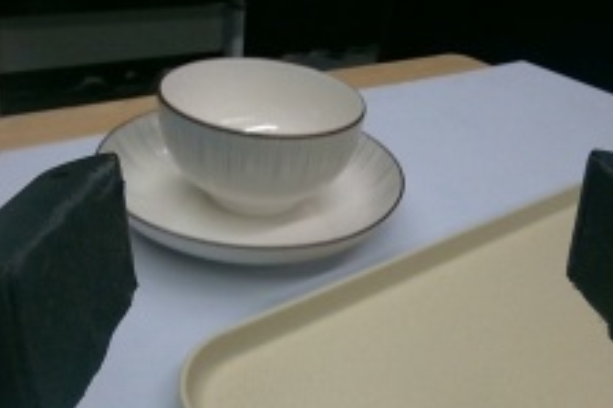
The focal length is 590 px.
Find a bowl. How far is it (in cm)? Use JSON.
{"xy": [231, 146], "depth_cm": 29.2}
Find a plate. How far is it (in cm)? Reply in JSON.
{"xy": [176, 214], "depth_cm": 34.4}
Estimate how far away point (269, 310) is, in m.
0.27
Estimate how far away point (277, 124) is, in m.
0.39
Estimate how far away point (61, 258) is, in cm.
7.7
